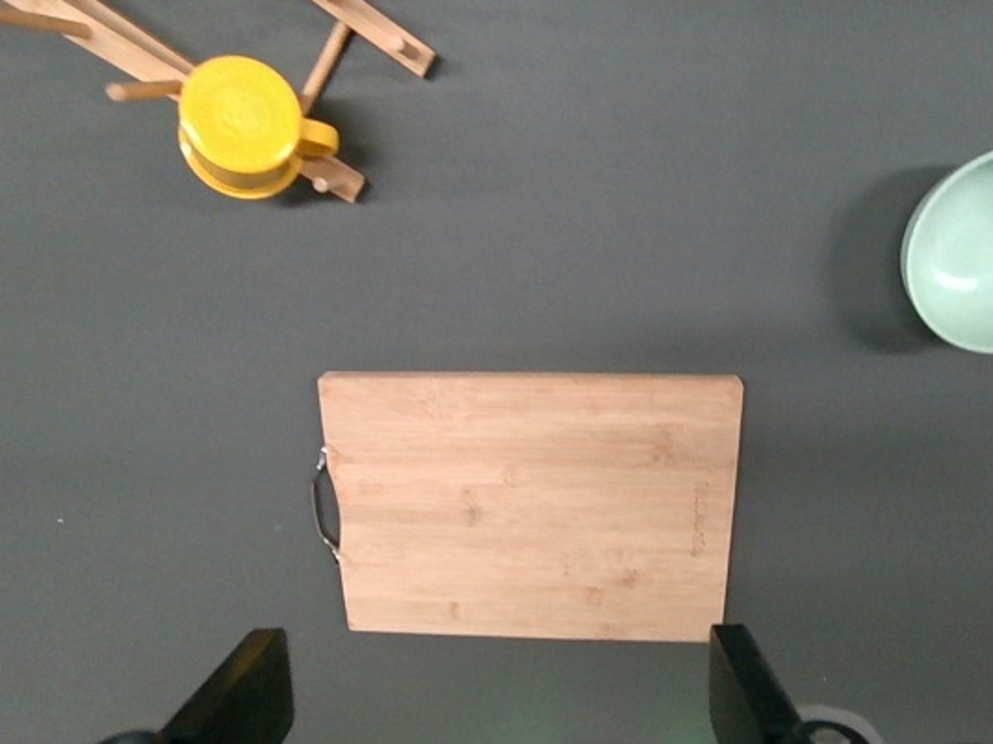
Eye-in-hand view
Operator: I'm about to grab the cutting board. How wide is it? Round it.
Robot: Something like 0.32 m.
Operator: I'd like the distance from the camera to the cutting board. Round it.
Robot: About 0.59 m from the camera.
